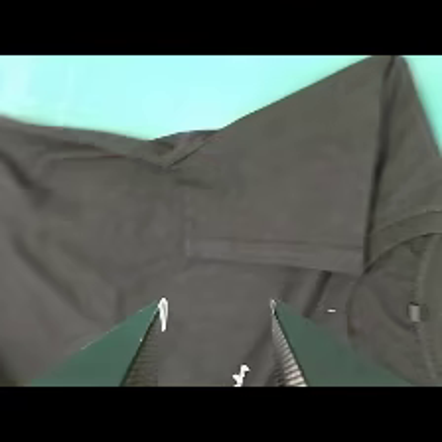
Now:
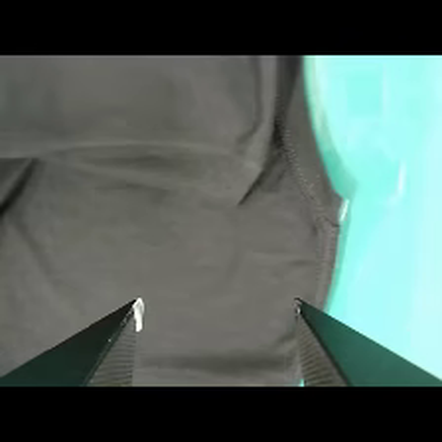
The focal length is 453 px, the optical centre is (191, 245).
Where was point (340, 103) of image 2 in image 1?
out of view
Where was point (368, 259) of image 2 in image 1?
out of view
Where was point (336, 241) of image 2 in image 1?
out of view
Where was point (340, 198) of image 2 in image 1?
out of view
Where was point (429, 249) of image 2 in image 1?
out of view
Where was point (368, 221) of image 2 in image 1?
out of view
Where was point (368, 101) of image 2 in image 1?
out of view
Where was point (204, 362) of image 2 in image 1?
out of view
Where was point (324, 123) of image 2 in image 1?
out of view
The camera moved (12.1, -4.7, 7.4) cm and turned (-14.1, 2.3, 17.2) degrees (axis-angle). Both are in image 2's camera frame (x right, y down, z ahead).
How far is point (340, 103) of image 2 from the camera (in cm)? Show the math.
Match in image 1: out of view, so can't triangulate
Depth by eye ≈ 30.1 cm
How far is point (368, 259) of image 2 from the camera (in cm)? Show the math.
Match in image 1: out of view, so can't triangulate
Depth by eye ≈ 32.5 cm
